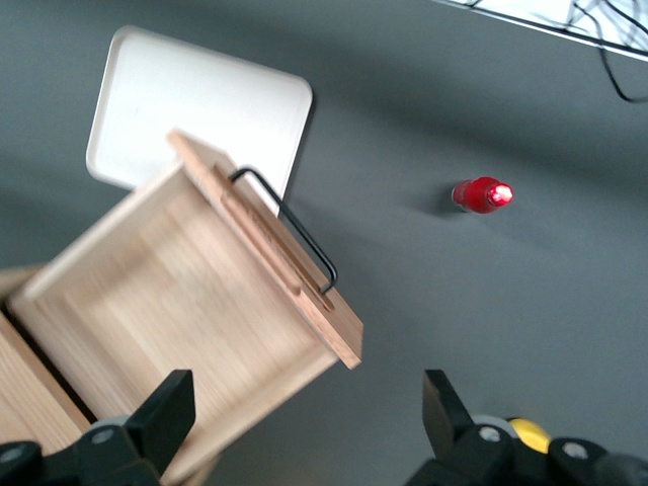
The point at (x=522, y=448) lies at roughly 9.7 centimetres from the camera.
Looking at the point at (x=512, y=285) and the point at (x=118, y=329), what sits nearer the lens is the point at (x=118, y=329).
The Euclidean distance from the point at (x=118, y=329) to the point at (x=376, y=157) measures 47.2 centimetres.
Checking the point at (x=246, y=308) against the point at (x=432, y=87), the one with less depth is the point at (x=246, y=308).
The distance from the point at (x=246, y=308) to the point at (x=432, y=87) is 46.5 centimetres.
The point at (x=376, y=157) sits 66.8 centimetres from the camera.
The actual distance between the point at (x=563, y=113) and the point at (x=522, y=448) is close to 67.7 centimetres.
